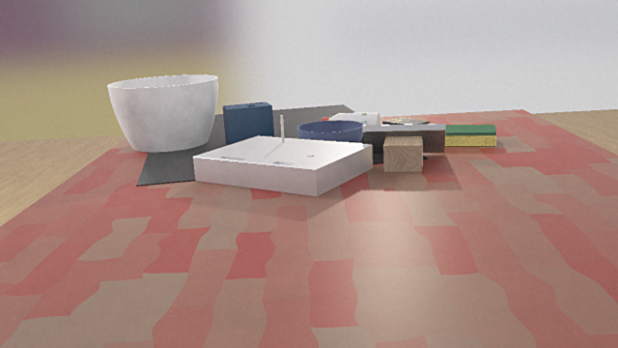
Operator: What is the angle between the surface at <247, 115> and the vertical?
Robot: around 0°
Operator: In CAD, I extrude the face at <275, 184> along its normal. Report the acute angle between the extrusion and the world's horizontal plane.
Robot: around 0°
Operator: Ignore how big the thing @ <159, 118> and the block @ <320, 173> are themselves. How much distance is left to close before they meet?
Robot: around 0.15 m
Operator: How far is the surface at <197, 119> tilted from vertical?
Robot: around 16°
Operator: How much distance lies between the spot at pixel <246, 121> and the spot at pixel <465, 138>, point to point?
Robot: around 0.39 m
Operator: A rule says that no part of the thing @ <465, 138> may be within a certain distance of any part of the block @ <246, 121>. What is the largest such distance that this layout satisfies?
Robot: around 0.28 m
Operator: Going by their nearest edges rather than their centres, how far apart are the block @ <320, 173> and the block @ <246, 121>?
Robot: around 0.10 m
